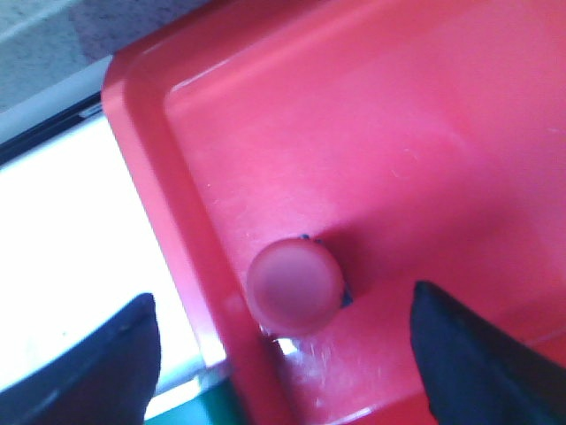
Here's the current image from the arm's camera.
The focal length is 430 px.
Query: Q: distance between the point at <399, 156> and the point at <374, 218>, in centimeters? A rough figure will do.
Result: 4 centimeters
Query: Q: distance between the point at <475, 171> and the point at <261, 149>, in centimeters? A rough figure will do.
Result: 12 centimeters
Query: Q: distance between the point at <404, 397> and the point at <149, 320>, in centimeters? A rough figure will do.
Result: 17 centimeters
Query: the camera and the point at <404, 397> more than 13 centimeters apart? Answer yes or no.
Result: yes
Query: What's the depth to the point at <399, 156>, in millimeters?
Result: 241 millimeters
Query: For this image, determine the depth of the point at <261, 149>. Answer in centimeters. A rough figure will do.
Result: 26 centimeters
